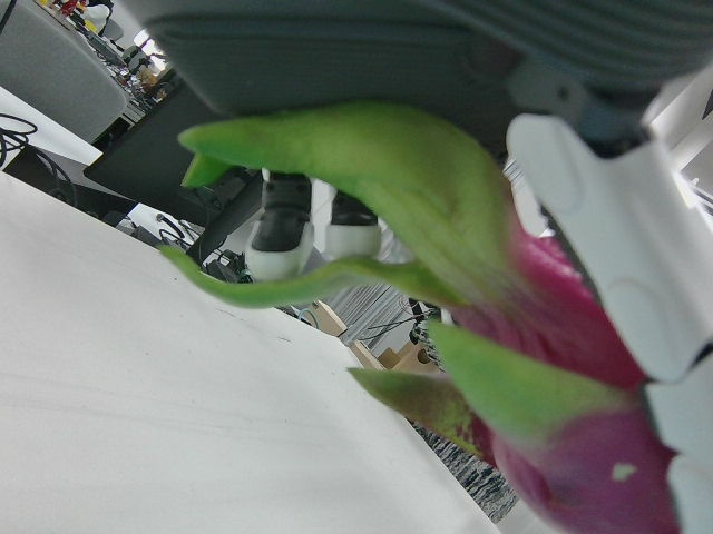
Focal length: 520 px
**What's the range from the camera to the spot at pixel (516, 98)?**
Along the camera's viewing axis, the spot at pixel (516, 98) is 8.2 centimetres out.

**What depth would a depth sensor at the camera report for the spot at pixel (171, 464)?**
The spot at pixel (171, 464) has a depth from the camera of 45.5 centimetres.

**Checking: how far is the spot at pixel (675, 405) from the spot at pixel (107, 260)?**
A straight line from the spot at pixel (675, 405) to the spot at pixel (107, 260) would be 71.9 centimetres long.

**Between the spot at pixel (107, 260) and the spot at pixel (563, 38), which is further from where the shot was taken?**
Between the spot at pixel (563, 38) and the spot at pixel (107, 260), the greater distance from the camera belongs to the spot at pixel (107, 260).

